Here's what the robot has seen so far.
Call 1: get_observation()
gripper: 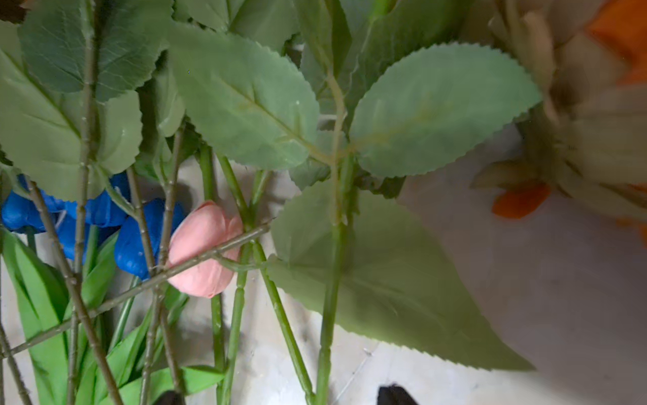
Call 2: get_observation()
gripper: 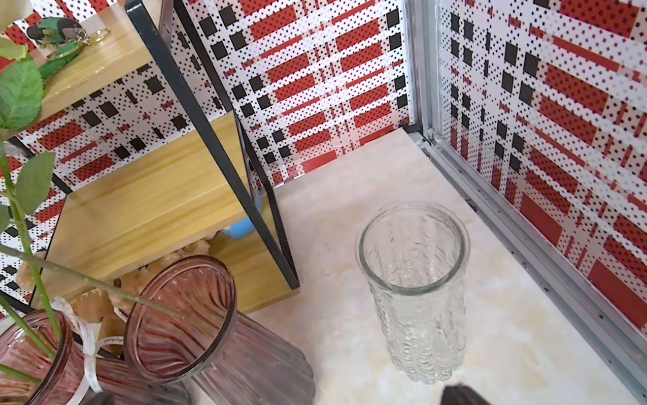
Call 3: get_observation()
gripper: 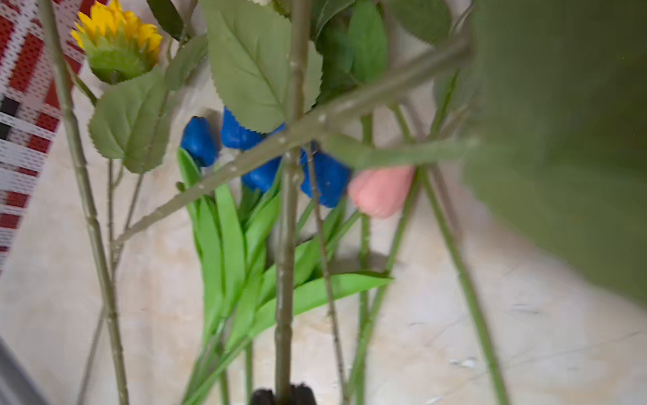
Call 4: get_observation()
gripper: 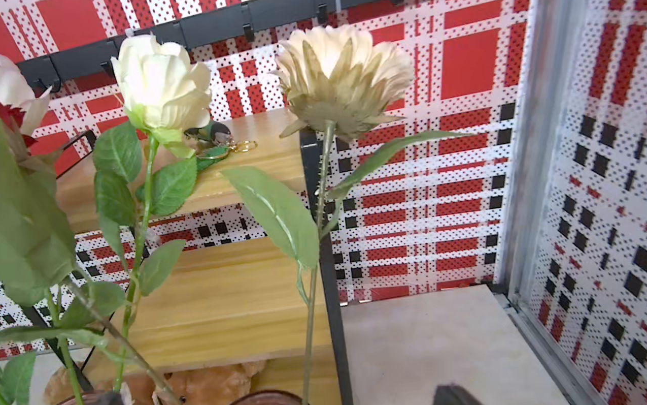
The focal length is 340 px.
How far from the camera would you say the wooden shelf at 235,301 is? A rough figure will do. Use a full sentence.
The depth of the wooden shelf at 235,301 is 399 mm.

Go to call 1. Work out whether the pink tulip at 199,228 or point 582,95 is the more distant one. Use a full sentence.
Looking at the pink tulip at 199,228 and point 582,95, the one further back is the pink tulip at 199,228.

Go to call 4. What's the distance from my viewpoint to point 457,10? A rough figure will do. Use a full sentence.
Along the camera's viewing axis, point 457,10 is 450 mm out.

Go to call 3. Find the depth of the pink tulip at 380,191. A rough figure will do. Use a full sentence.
In camera coordinates, the pink tulip at 380,191 has a depth of 225 mm.

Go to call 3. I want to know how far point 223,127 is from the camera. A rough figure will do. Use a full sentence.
The camera sees point 223,127 at a depth of 277 mm.

